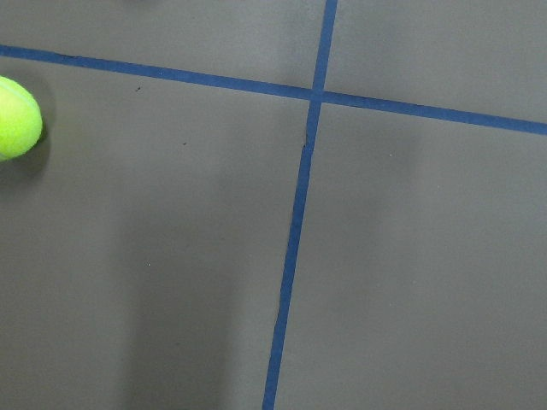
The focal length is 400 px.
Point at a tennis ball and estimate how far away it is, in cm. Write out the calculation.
Location: (20, 110)
Opposite edges: (21, 86), (21, 155)
Apparent size = 155 − 86 = 69 px
Real size ≈ 5.5 cm
Depth = focal length × real size ÷ apparent size = 400 × 5.5 ÷ 69 = 31.9 cm
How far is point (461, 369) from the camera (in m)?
0.341
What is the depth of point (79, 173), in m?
0.353
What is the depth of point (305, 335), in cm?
34.4
